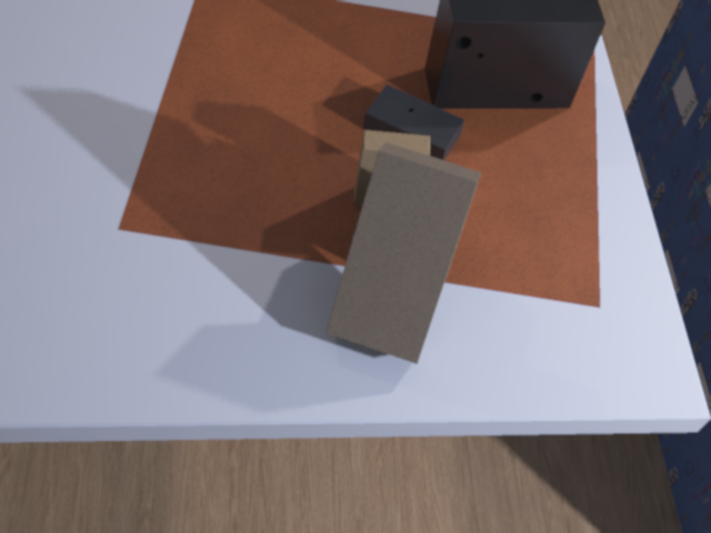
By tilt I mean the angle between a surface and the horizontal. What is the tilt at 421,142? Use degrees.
0
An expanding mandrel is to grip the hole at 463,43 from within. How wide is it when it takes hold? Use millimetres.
15
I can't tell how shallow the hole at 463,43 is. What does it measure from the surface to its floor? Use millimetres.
8
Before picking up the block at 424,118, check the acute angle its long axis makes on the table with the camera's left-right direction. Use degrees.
28
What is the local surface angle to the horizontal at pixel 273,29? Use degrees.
0
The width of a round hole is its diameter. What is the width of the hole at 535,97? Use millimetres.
13
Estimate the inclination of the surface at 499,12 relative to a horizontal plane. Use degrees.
0
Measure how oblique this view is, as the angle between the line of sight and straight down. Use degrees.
34
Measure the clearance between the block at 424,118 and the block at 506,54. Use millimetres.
15
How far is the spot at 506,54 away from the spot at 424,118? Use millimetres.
90
